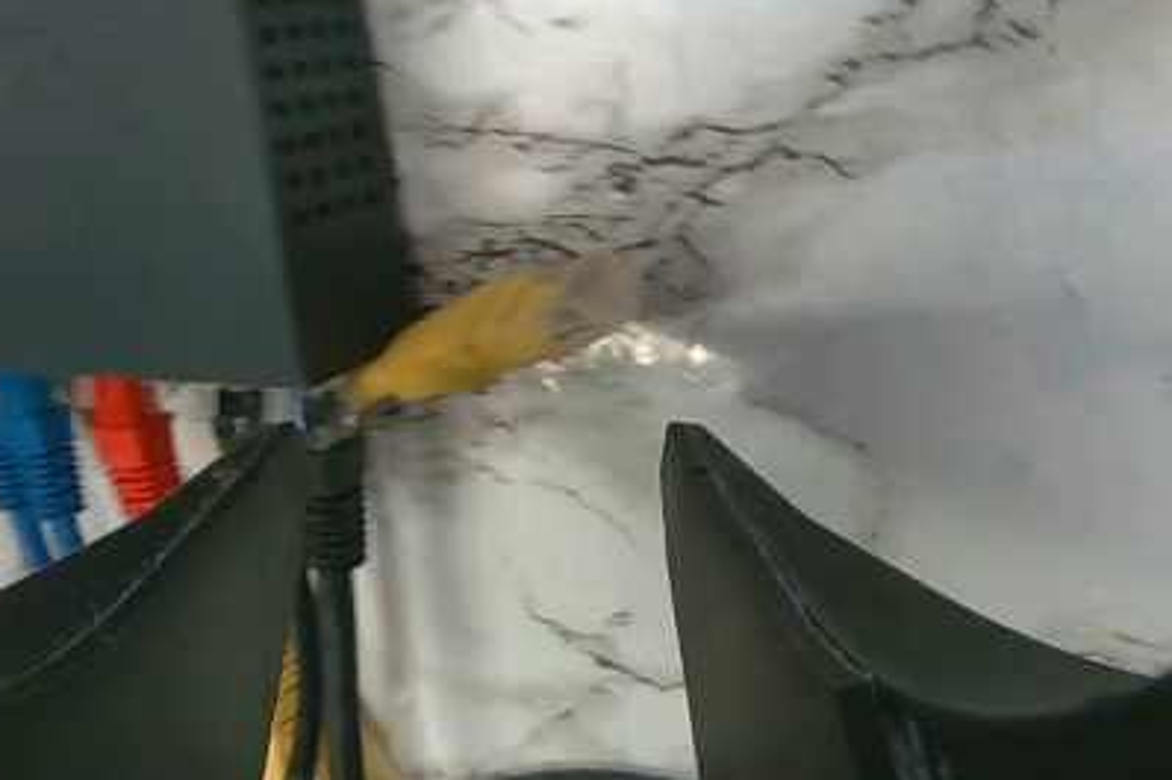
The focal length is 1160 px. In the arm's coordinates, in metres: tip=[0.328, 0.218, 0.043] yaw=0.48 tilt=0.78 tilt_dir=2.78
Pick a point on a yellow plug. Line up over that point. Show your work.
Yellow plug: at (540, 313)
Spot straight below the gripper: (591, 383)
Gap right in the image ≈ -0.006 m
Gap up in the image ≈ 0.012 m
Image right, in the arm's axes = (cos(yaw), sin(yaw)) = (cos(0.48), sin(0.48)) = (0.887, 0.462)
Image up, in the arm's axes = (-sin(yaw), cos(yaw)) = (-0.462, 0.887)
Move = gap right × image right + gap up × image up = -0.006 × (0.887, 0.462) + 0.012 × (-0.462, 0.887) = (-0.011, 0.008) m
New position = tip + move = (0.328, 0.218) + (-0.011, 0.008) = (0.317, 0.226) m
Distance to move = √((-0.011)² + 0.008²) = 0.014 m
Lined up already (within 0.02 m)? 0.014 < 0.02, so yes
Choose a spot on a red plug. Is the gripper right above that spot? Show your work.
Red plug: at (128, 422)
Spot straight below the gripper: (591, 383)
Gap right in the image ≈ -0.080 m
Gap up in the image ≈ -0.017 m
Image right, in the arm's axes = (cos(yaw), sin(yaw)) = (cos(0.48), sin(0.48)) = (0.887, 0.462)
Image up, in the arm's axes = (-sin(yaw), cos(yaw)) = (-0.462, 0.887)
Move = gap right × image right + gap up × image up = -0.080 × (0.887, 0.462) + (-0.017) × (-0.462, 0.887) = (-0.063, -0.052) m
New position = tip + move = (0.328, 0.218) + (-0.063, -0.052) = (0.265, 0.166) m
Distance to move = √((-0.063)² + (-0.052)²) = 0.082 m
Lined up (within 0.02 m)? 0.082 ≥ 0.02, so no
